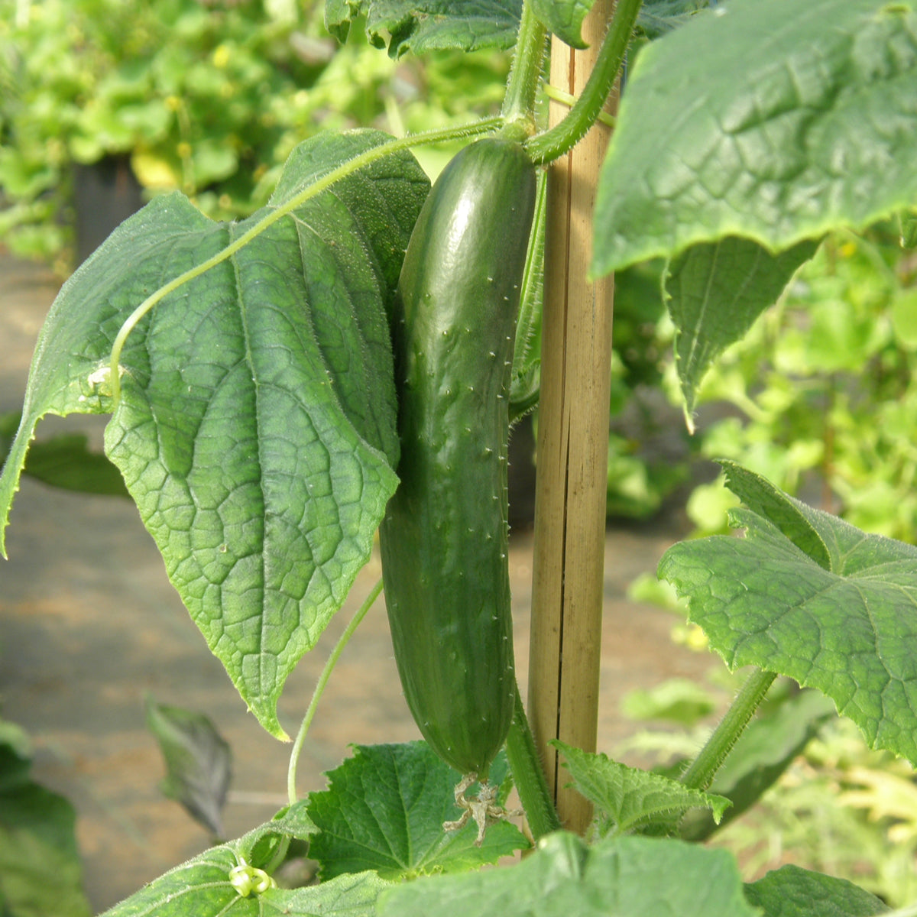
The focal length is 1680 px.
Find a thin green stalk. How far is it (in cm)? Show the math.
Pixel: (279, 215)
Edge pixels: (108, 361), (499, 116)
Size in the image = sqrt((499 - 108)^2 + (361 - 116)^2) = 461 px
Real size: about 12.2 cm
Distance = focal length * real size / size in the image = 1680 * 12.2 / 461 = 44.5 cm
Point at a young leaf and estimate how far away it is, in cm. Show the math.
Pixel: (400, 815)
Edge pixels: (308, 806), (521, 834)
Size in the image = sqrt((521 - 308)^2 + (834 - 806)^2) = 215 px
Real size: about 6.7 cm
Distance = focal length * real size / size in the image = 1680 * 6.7 / 215 = 52.4 cm
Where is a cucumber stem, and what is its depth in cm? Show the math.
Pixel: (322, 686)
Edge pixels: (287, 794), (380, 579)
Size in the image = sqrt((380 - 287)^2 + (794 - 579)^2) = 234 px
Real size: about 7.1 cm
Distance = focal length * real size / size in the image = 1680 * 7.1 / 234 = 51.0 cm
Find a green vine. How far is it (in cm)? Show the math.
Pixel: (530, 775)
Edge pixels: (517, 685), (545, 834)
Size in the image = sqrt((545 - 517)^2 + (834 - 685)^2) = 152 px
Real size: about 4.5 cm
Distance = focal length * real size / size in the image = 1680 * 4.5 / 152 = 49.7 cm
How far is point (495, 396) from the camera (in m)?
0.46
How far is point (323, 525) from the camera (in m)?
0.42
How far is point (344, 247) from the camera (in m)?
0.46
